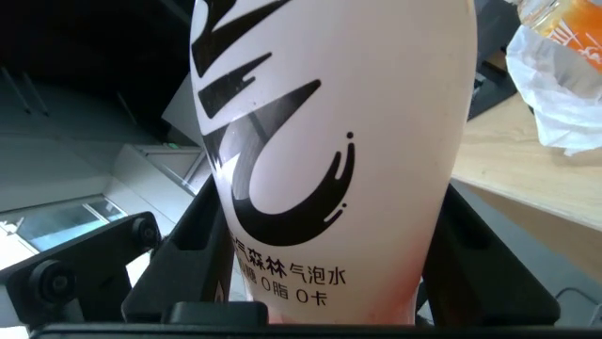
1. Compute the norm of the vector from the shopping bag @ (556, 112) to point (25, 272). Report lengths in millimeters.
628 mm
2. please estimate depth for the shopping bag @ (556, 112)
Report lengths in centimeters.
46.3 cm
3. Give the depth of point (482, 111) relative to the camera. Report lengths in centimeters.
95.1 cm
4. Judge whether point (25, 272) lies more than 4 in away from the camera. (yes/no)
yes
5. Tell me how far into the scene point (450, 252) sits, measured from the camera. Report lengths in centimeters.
7.9 cm
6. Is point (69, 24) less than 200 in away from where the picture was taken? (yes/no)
yes
